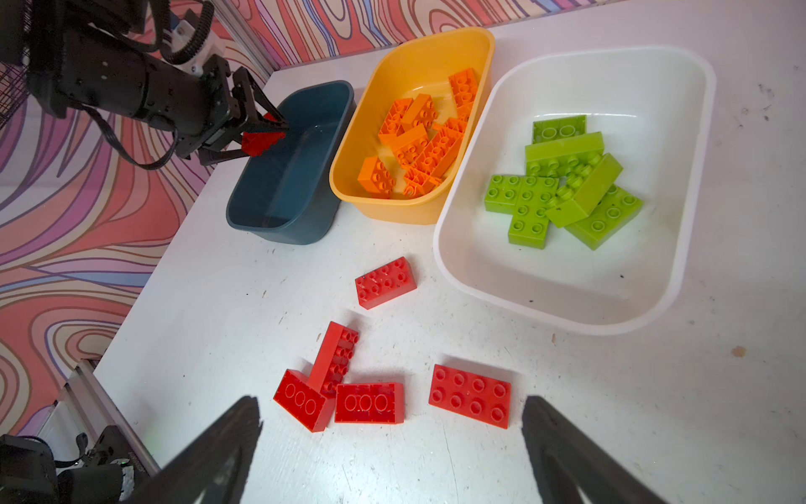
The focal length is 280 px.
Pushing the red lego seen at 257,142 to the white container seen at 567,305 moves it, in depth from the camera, closer
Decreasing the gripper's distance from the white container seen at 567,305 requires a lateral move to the right.
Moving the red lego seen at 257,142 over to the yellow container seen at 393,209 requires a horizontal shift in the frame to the right.
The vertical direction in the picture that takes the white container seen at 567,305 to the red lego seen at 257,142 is up.
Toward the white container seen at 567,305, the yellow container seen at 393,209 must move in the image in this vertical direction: down.
